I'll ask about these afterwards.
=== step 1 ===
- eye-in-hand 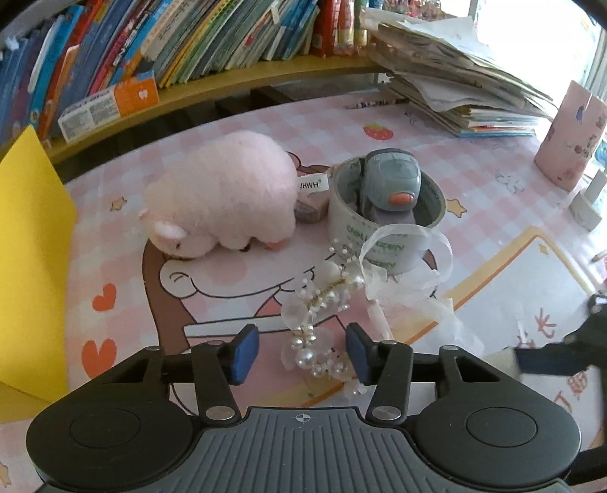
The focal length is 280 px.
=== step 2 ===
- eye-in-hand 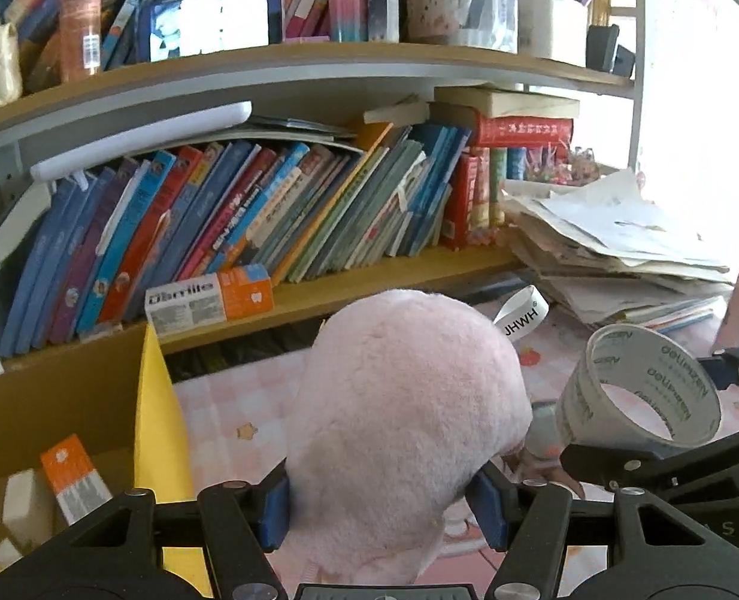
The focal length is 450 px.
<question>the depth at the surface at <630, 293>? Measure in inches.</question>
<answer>Around 18.3 inches.</answer>
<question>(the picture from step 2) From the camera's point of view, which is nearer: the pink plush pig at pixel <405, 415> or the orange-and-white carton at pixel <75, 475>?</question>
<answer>The pink plush pig.</answer>
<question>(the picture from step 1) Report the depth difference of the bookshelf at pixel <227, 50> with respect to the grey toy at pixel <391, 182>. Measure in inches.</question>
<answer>Around 6.1 inches.</answer>
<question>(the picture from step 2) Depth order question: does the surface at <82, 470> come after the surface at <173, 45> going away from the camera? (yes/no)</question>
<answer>No.</answer>
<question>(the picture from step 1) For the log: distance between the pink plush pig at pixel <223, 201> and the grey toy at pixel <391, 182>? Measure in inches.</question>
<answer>Around 4.1 inches.</answer>
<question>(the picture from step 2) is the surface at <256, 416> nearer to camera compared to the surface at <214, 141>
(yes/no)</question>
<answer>Yes.</answer>
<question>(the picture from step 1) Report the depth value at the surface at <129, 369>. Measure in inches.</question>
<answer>Around 2.9 inches.</answer>
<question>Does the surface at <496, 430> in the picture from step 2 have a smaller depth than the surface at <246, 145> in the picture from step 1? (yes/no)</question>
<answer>Yes.</answer>
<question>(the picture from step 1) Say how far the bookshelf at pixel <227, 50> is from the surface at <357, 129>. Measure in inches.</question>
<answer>Around 9.4 inches.</answer>
